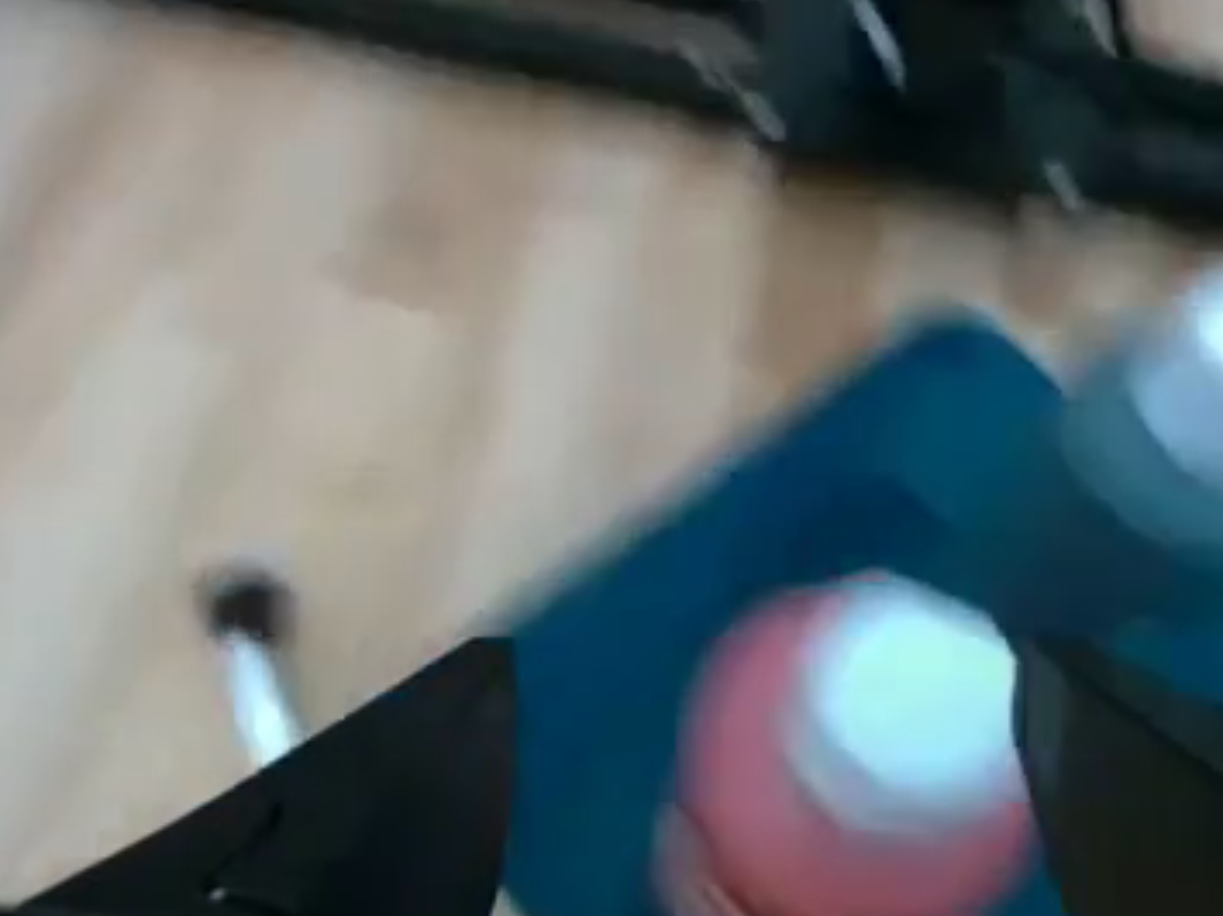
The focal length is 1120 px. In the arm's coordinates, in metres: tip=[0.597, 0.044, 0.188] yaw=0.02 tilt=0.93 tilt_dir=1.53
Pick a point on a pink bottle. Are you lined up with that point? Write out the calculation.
Pink bottle: at (849, 779)
Where the gripper would land, going straight down: (719, 865)
Offset right in the picture ≈ 0.014 m
Offset up in the picture ≈ 0.004 m
Picture right, in the arm's axes = (cos(yaw), sin(yaw)) = (cos(0.02), sin(0.02)) = (1.000, 0.020)
Picture up, in the arm's axes = (-sin(yaw), cos(yaw)) = (-0.020, 1.000)
Move = offset right × picture right + offset up × picture up = 0.014 × (1.000, 0.020) + 0.004 × (-0.020, 1.000) = (0.014, 0.004) m
New position = tip + move = (0.597, 0.044) + (0.014, 0.004) = (0.611, 0.048) m
Length of the move = √(0.014² + 0.004²) = 0.015 m
Lined up (within 0.02 m)? 0.015 < 0.02, so yes
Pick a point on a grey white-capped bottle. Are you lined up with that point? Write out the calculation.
Grey white-capped bottle: at (1210, 432)
Where the gripper would land, going straight down: (719, 865)
Offset right in the picture ≈ 0.078 m
Offset up in the picture ≈ 0.062 m
Picture right, in the arm's axes = (cos(yaw), sin(yaw)) = (cos(0.02), sin(0.02)) = (1.000, 0.020)
Picture up, in the arm's axes = (-sin(yaw), cos(yaw)) = (-0.020, 1.000)
Move = offset right × picture right + offset up × picture up = 0.078 × (1.000, 0.020) + 0.062 × (-0.020, 1.000) = (0.077, 0.064) m
New position = tip + move = (0.597, 0.044) + (0.077, 0.064) = (0.674, 0.108) m
Length of the move = √(0.077² + 0.064²) = 0.100 m
Lined up (within 0.02 m)? 0.100 ≥ 0.02, so no
